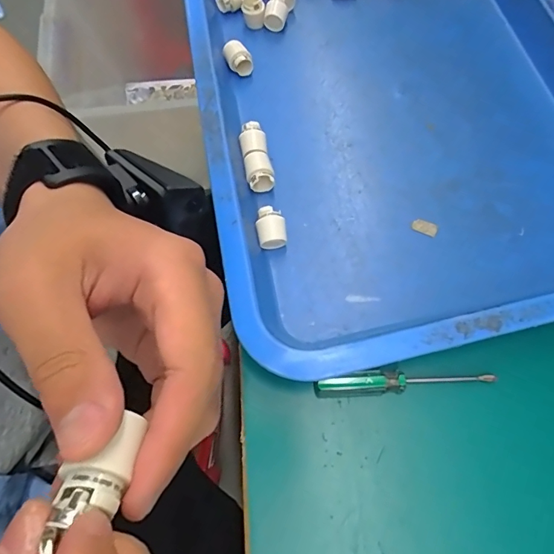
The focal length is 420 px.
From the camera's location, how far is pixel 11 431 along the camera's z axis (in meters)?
0.321

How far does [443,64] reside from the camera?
362 mm

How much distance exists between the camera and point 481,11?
0.388 meters

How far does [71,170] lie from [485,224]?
0.899 ft

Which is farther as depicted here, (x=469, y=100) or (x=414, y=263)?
(x=469, y=100)

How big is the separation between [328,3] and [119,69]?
1008mm

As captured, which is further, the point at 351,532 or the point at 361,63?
the point at 361,63

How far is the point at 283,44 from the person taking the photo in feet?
1.264

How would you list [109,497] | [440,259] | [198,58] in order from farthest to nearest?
1. [198,58]
2. [440,259]
3. [109,497]

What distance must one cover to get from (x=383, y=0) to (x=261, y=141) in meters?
0.230

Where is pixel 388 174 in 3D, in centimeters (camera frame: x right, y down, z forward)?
(8.9, -8.2, 32.2)

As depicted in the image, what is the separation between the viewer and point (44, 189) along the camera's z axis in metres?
0.204

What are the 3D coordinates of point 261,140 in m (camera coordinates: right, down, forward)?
(-0.011, -0.108, 0.327)

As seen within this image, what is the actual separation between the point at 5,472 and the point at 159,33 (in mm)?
1144

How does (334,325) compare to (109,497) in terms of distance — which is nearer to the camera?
(109,497)

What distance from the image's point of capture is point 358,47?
378mm

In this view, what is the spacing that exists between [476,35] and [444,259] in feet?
0.810

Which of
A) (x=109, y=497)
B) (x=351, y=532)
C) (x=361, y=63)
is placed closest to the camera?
(x=109, y=497)

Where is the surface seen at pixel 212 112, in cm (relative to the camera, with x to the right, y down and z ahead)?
(-4.7, -12.4, 31.3)

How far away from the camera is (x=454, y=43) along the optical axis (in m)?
0.372

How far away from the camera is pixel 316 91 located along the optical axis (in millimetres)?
356

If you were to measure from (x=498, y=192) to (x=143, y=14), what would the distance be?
1.133m

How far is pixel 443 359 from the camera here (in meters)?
0.270
